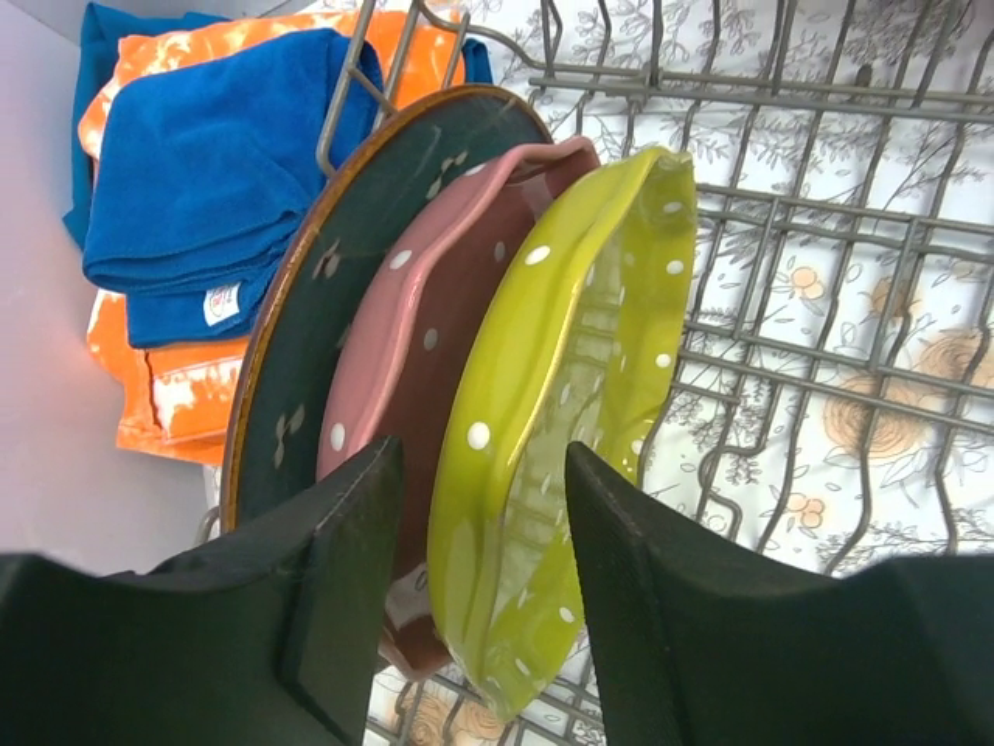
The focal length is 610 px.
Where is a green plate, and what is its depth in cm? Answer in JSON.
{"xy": [618, 278], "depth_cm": 24.3}
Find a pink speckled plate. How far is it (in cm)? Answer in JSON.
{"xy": [426, 302], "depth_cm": 14.8}
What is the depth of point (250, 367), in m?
0.131
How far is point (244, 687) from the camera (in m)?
0.061
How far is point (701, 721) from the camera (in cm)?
6.3
